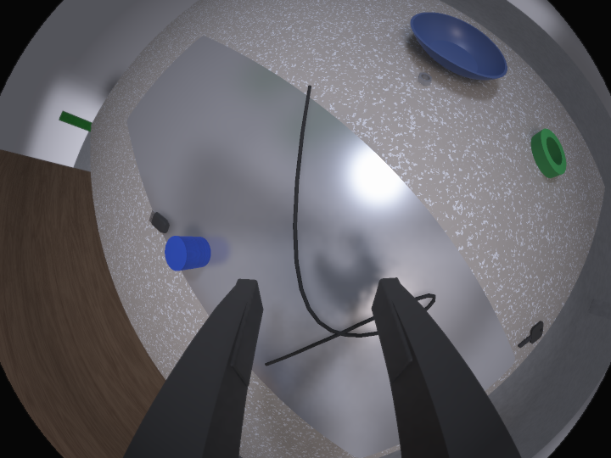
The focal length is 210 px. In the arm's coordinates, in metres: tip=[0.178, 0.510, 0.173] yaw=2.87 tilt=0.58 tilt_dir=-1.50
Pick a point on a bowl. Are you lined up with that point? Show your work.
Bowl: pixel (453, 51)
Where the gripper would land: (335, 269)
Error right in the picture ≈ 0.152 m
Error up in the picture ≈ 0.236 m
Picture right, in the arm's axes = (cos(yaw), sin(yaw)) = (cos(2.87), sin(2.87)) = (-0.963, 0.268)
Picture up, in the arm's axes = (-sin(yaw), cos(yaw)) = (-0.268, -0.963)
Move = error right · picture right + error up · picture up = 0.152 · (-0.963, 0.268) + 0.236 · (-0.268, -0.963) = (-0.210, -0.187) m
New position = tip + move = (0.178, 0.510) + (-0.210, -0.187) = (-0.032, 0.323) m
Distance to move = √((-0.210)² + (-0.187)²) = 0.281 m
Lined up (within 0.02 m)? 0.281 ≥ 0.02, so no
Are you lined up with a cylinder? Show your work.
Cylinder: pixel (187, 253)
Where the gripper would land: (335, 269)
Error right in the picture ≈ -0.116 m
Error up in the picture ≈ 0.010 m
Picture right, in the arm's axes = (cos(yaw), sin(yaw)) = (cos(2.87), sin(2.87)) = (-0.963, 0.268)
Picture up, in the arm's axes = (-sin(yaw), cos(yaw)) = (-0.268, -0.963)
Move = error right · picture right + error up · picture up = -0.116 · (-0.963, 0.268) + 0.010 · (-0.268, -0.963) = (0.109, -0.041) m
New position = tip + move = (0.178, 0.510) + (0.109, -0.041) = (0.287, 0.469) m
Distance to move = √(0.109² + (-0.041)²) = 0.116 m
Lined up (within 0.02 m)? 0.116 ≥ 0.02, so no
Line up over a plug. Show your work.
Plug: pixel (159, 222)
Where the gripper would land: (335, 269)
Error right in the picture ≈ -0.190 m
Error up in the picture ≈ 0.040 m
Picture right, in the arm's axes = (cos(yaw), sin(yaw)) = (cos(2.87), sin(2.87)) = (-0.963, 0.268)
Picture up, in the arm's axes = (-sin(yaw), cos(yaw)) = (-0.268, -0.963)
Move = error right · picture right + error up · picture up = -0.190 · (-0.963, 0.268) + 0.040 · (-0.268, -0.963) = (0.172, -0.089) m
New position = tip + move = (0.178, 0.510) + (0.172, -0.089) = (0.350, 0.421) m
Distance to move = √(0.172² + (-0.089)²) = 0.194 m
Lined up already (within 0.02 m)? 0.194 ≥ 0.02, so no
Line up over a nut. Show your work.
Nut: pixel (424, 77)
Where the gripper would land: (335, 269)
Error right in the picture ≈ 0.097 m
Error up in the picture ≈ 0.181 m
Picture right, in the arm's axes = (cos(yaw), sin(yaw)) = (cos(2.87), sin(2.87)) = (-0.963, 0.268)
Picture up, in the arm's axes = (-sin(yaw), cos(yaw)) = (-0.268, -0.963)
Move = error right · picture right + error up · picture up = 0.097 · (-0.963, 0.268) + 0.181 · (-0.268, -0.963) = (-0.142, -0.148) m
New position = tip + move = (0.178, 0.510) + (-0.142, -0.148) = (0.036, 0.362) m
Distance to move = √((-0.142)² + (-0.148)²) = 0.205 m
Lined up already (within 0.02 m)? 0.205 ≥ 0.02, so no
